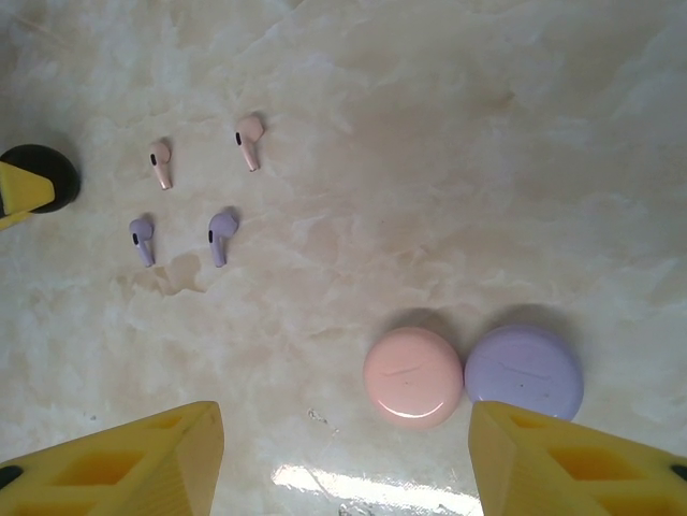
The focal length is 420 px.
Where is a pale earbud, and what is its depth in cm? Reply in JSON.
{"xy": [249, 129], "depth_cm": 25.5}
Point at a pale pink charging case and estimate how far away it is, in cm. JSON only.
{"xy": [413, 371], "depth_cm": 19.8}
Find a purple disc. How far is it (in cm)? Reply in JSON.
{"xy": [521, 366], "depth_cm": 18.1}
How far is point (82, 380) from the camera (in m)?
0.309
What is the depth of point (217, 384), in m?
0.263
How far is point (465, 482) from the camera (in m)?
0.205
